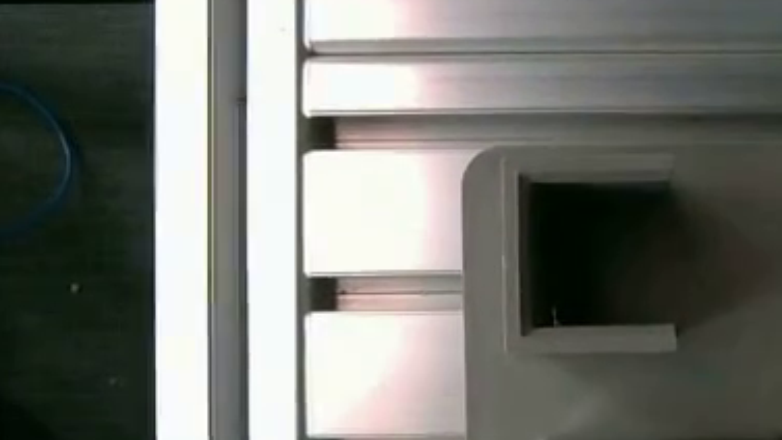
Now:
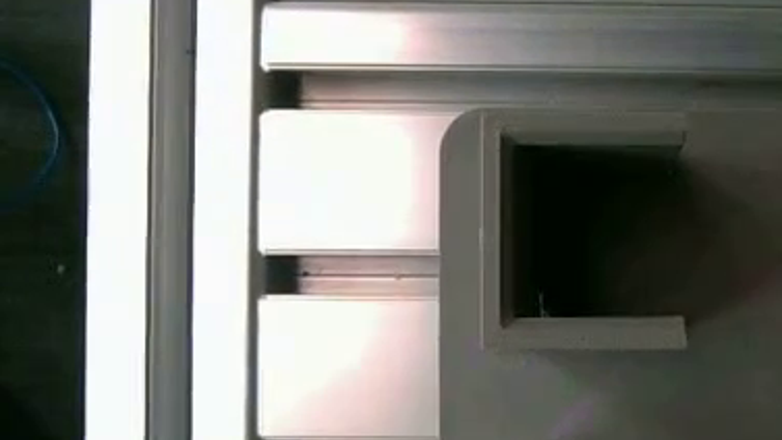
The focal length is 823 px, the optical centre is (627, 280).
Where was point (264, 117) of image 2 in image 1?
[307, 157]
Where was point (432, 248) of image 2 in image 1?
[456, 268]
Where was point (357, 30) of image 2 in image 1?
[387, 79]
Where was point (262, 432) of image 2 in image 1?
[310, 432]
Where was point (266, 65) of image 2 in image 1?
[308, 112]
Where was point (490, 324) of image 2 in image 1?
[512, 335]
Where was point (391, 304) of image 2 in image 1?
[419, 317]
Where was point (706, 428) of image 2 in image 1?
[697, 420]
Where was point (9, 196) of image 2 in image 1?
[22, 218]
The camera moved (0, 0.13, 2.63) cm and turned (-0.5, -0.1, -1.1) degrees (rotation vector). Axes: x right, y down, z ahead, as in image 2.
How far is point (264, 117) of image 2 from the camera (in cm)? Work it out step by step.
Same point in image 1: (307, 157)
Lens distortion: small
Corrected for the turn = (307, 157) rotated by (0.5, 0.1, 1.1) degrees = (311, 144)
Shift in x = 311 - 264 = 47 px
Pixels from centre = 311 - 627 = -316 px
Depth = (focal length · move right - pixels from centre · move ahead) / shift = (823 · 0 - (-316) · 2.63) / 47 = (0 - (-831.08)) / 47 = 831.08 / 47 = 17.7 cm
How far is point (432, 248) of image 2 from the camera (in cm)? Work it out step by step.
Same point in image 1: (456, 268)
Lens distortion: small
Corrected for the turn = (456, 268) rotated by (0.5, 0.1, 1.1) degrees = (458, 258)
Shift in x = 458 - 432 = 26 px
Pixels from centre = 458 - 627 = -169 px
Depth = (focal length · move right - pixels from centre · move ahead) / shift = (823 · 0 - (-169) · 2.63) / 26 = (0 - (-444.47)) / 26 = 444.47 / 26 = 17.1 cm
